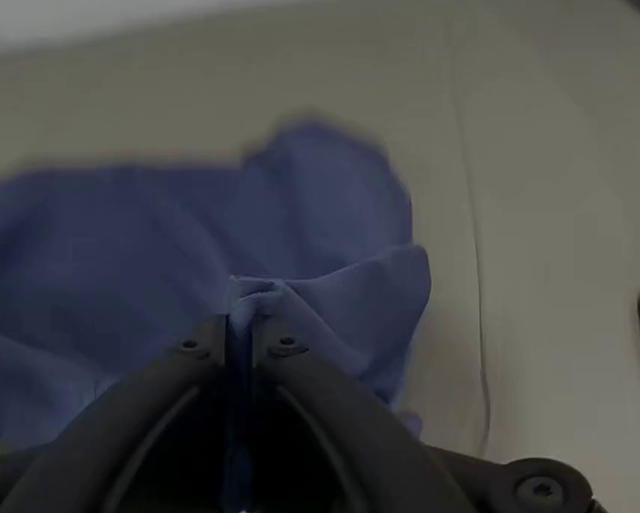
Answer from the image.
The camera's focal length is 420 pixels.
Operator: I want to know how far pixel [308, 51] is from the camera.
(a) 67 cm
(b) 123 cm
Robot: (a)
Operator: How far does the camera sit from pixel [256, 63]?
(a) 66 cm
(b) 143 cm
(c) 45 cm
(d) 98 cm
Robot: (a)
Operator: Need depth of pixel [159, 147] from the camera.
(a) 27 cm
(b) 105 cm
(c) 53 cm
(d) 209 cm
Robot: (c)
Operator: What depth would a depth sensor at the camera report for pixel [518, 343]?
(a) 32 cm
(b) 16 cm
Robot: (a)
